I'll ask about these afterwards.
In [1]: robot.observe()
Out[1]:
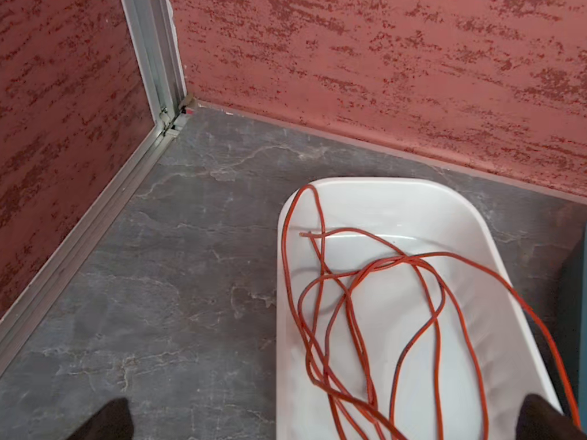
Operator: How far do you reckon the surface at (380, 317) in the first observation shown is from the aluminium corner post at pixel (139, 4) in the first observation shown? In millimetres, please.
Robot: About 369 millimetres, straight-line.
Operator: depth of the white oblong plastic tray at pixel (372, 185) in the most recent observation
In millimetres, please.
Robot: The depth is 320 millimetres.
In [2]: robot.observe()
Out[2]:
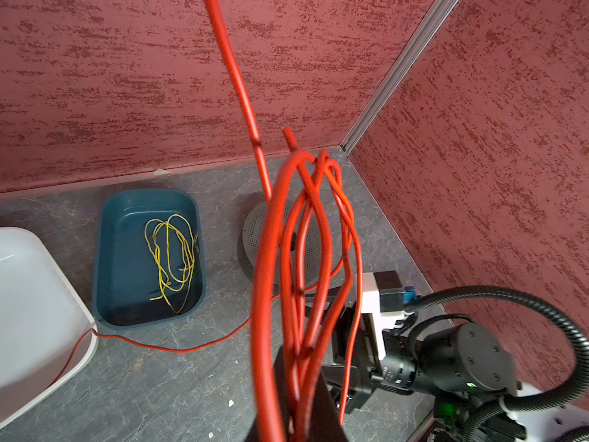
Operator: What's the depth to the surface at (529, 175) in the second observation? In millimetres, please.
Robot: The depth is 542 millimetres.
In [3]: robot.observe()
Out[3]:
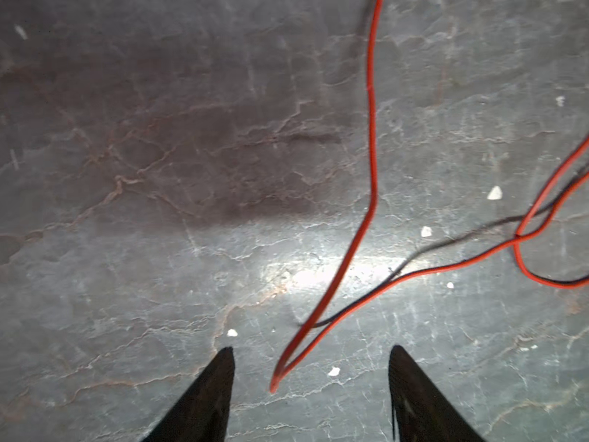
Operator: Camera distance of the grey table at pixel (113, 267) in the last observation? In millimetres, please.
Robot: The grey table at pixel (113, 267) in the last observation sits about 158 millimetres away.
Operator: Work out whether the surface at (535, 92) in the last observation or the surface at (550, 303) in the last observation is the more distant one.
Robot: The surface at (550, 303) in the last observation.
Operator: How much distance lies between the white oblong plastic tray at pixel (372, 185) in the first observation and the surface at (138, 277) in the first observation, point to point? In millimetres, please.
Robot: About 207 millimetres apart.
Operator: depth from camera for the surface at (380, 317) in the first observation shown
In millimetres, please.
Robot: It's about 317 millimetres away.
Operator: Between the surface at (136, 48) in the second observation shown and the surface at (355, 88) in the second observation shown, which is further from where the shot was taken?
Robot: The surface at (355, 88) in the second observation shown.
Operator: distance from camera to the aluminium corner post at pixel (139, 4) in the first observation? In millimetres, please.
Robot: 398 millimetres.
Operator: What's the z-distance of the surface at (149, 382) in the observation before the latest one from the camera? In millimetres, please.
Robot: Roughly 410 millimetres from the viewpoint.
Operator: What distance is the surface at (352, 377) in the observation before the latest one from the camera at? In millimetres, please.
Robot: It's about 252 millimetres away.
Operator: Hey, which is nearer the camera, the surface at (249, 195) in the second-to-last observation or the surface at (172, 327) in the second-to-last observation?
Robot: The surface at (172, 327) in the second-to-last observation is nearer.
